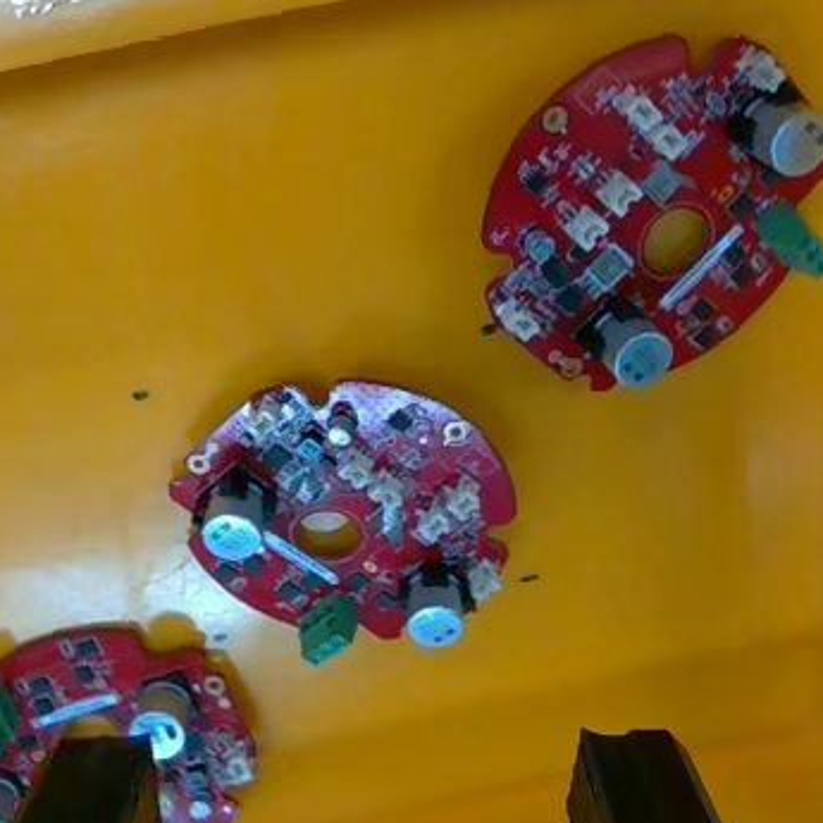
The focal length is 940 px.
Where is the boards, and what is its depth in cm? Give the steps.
Location: (351, 499)
Edges: (237, 413), (472, 613)
Size in the image = sqrt((472 - 237)^2 + (613 - 413)^2) = 309 px
Physical size ≈ 8.8 cm
Distance = focal length * physical size / size in the image = 940 * 8.8 / 309 = 26.8 cm
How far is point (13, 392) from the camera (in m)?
0.244
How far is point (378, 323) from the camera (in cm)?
24.7
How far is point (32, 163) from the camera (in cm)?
22.1
